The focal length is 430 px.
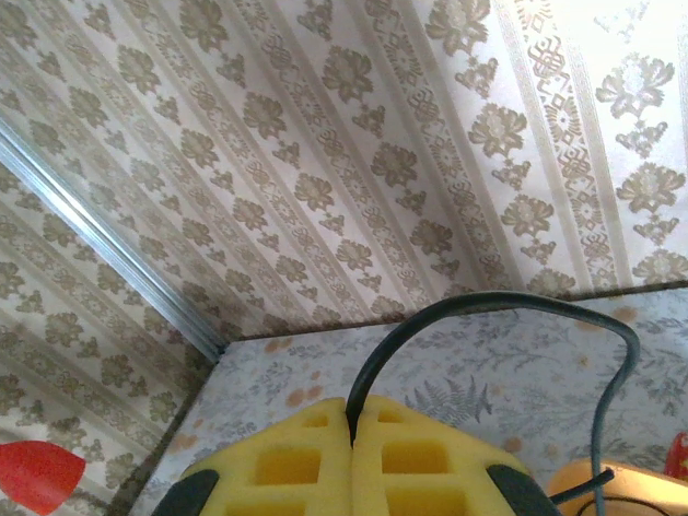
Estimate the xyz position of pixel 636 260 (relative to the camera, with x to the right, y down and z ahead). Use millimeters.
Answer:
(399, 4, 576)

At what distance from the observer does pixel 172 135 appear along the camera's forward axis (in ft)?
2.203

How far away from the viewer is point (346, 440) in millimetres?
71

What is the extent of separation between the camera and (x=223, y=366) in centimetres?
96.6

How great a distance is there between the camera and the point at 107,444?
0.831 m

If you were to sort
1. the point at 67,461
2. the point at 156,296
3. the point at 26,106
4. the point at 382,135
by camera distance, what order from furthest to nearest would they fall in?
the point at 156,296 → the point at 26,106 → the point at 67,461 → the point at 382,135

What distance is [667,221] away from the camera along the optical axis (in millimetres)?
527

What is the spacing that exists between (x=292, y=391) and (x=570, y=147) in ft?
1.973

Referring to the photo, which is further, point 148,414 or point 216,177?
point 148,414

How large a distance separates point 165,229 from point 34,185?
251mm

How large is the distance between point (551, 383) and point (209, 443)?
1.999ft

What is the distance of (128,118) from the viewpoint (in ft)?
2.209

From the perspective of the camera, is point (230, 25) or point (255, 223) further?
point (255, 223)

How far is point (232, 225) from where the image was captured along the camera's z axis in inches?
30.44

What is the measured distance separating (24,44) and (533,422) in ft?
2.936

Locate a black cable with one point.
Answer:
(474,306)

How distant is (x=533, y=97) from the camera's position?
1.566ft

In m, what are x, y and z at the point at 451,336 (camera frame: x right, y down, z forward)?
(0.176, 0.129, 0.703)
